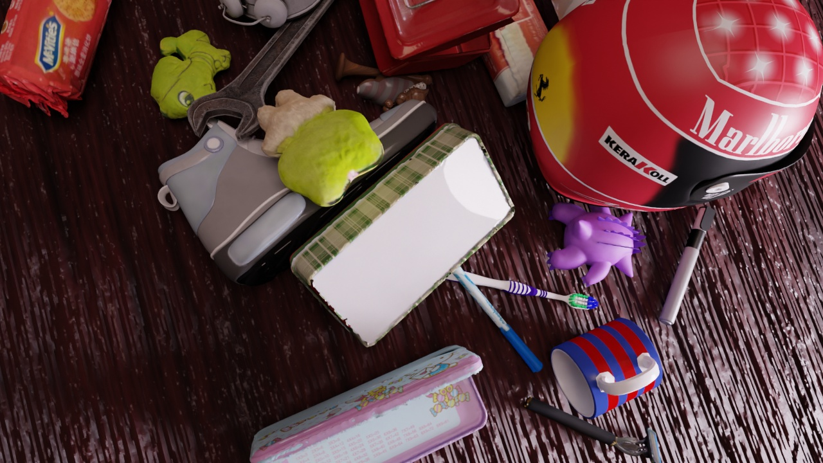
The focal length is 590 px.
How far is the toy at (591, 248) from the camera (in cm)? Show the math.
Opposite edges: (551, 252), (639, 251)
Real size across the line of sight ≈ 9.2 cm
Apparent size = √((639 − 551)² + (252 − 251)²) = 88 px
Distance = focal length × real size ÷ apparent size = 590 × 9.2 ÷ 88 = 61.7 cm
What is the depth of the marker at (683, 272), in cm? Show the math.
Opposite edges: (709, 206), (665, 323)
Real size across the line of sight ≈ 13.7 cm
Apparent size = √((709 − 665)² + (323 − 206)²) = 125 px
Distance = focal length × real size ÷ apparent size = 590 × 13.7 ÷ 125 = 64.7 cm
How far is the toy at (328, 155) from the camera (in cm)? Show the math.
Opposite edges: (258, 108), (342, 197)
Real size across the line of sight ≈ 10.5 cm
Apparent size = √((342 − 258)² + (197 − 108)²) = 122 px
Distance = focal length × real size ÷ apparent size = 590 × 10.5 ÷ 122 = 50.8 cm
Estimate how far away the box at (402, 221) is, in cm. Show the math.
Opposite edges: (321, 303), (488, 153)
Real size across the line of sight ≈ 21.0 cm
Apparent size = √((488 − 321)² + (303 − 153)²) = 224 px
Distance = focal length × real size ÷ apparent size = 590 × 21.0 ÷ 224 = 55.3 cm
